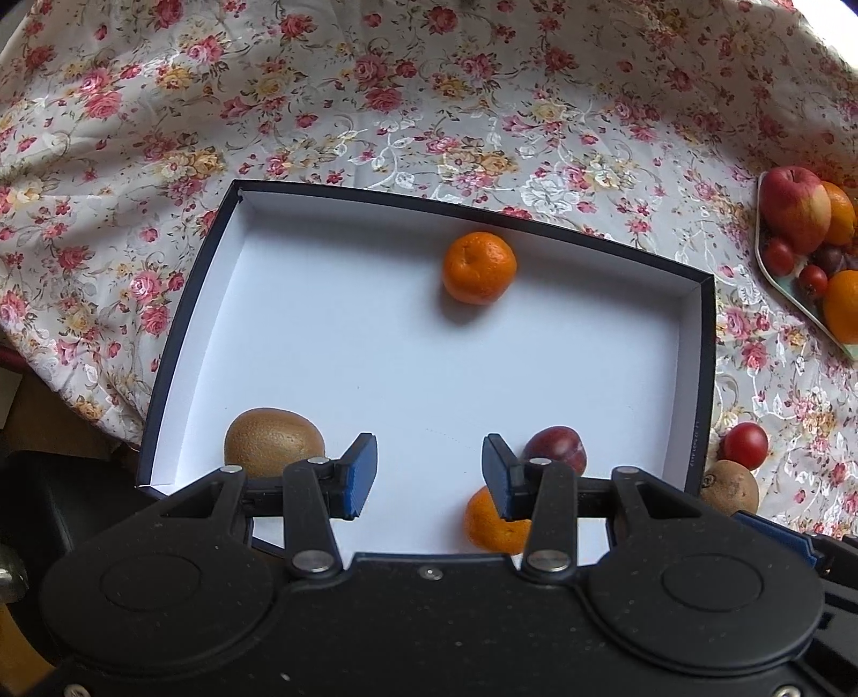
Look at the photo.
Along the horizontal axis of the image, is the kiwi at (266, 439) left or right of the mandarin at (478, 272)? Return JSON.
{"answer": "left"}
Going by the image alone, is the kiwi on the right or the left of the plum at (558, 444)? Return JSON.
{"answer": "left"}
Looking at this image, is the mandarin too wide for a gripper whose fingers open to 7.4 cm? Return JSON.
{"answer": false}
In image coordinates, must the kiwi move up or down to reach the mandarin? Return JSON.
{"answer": "up"}
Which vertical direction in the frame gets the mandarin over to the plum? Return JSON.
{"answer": "down"}
